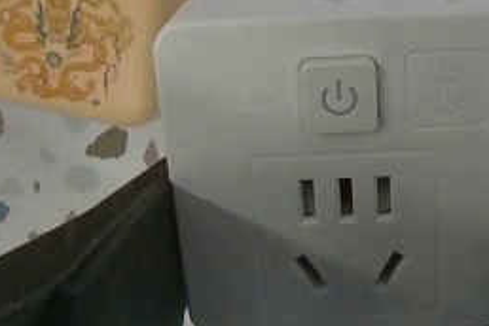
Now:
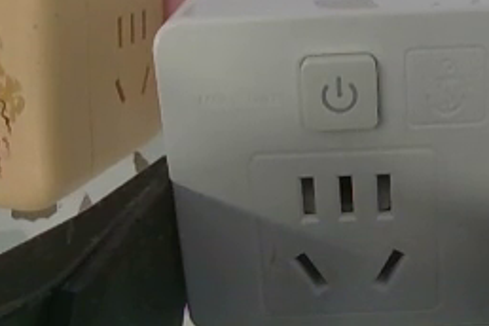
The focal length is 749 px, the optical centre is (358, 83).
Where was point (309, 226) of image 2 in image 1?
moved
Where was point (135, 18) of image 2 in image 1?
out of view
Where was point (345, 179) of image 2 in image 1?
moved
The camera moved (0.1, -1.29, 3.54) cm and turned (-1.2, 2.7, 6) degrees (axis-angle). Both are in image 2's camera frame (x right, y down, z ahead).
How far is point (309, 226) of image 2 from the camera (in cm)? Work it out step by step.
Same point in image 1: it moved, so can't triangulate
Depth ≈ 12.5 cm
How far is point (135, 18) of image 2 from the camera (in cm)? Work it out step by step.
Same point in image 1: out of view, so can't triangulate
Depth ≈ 18.3 cm
